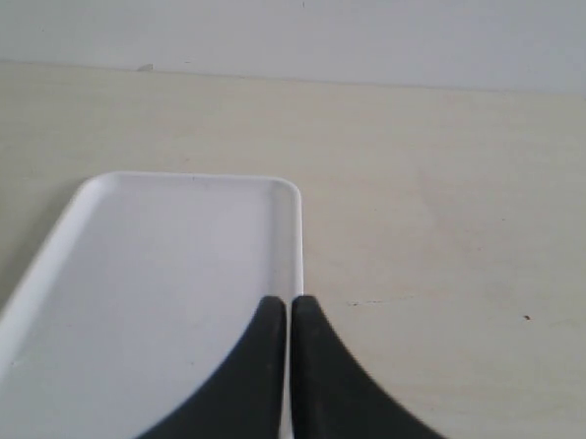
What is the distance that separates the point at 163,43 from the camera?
2.186ft

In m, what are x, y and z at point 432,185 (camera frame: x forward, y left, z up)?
(0.488, -0.141, 0.034)

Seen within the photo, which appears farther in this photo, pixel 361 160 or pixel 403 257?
pixel 361 160

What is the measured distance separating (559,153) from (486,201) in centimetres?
15.1

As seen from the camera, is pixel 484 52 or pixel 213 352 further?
pixel 484 52

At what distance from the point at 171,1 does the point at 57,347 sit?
47.6 cm

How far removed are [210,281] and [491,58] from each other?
0.504 m

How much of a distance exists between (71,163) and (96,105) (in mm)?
138

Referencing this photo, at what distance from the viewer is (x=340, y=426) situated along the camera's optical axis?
0.218 ft

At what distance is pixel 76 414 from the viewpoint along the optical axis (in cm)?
28.9

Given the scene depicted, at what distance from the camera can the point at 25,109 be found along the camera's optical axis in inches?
23.18

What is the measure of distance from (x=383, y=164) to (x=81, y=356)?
0.339 metres

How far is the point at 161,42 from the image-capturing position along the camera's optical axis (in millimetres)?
665

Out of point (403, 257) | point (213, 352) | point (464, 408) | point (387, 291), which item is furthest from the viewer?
point (403, 257)

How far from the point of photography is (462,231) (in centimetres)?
43.2

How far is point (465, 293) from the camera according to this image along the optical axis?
373 millimetres

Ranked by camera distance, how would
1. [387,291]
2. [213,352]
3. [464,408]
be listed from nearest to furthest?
[464,408] < [213,352] < [387,291]

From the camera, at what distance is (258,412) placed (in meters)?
0.070

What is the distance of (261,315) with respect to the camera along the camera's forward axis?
0.343 ft

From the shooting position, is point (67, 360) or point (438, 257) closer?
point (67, 360)

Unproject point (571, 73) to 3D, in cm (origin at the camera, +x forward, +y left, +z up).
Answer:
(65.6, -37.8, 19.9)

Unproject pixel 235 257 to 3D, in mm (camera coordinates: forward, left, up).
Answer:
(395, 46, -31)

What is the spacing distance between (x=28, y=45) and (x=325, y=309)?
1.965 feet
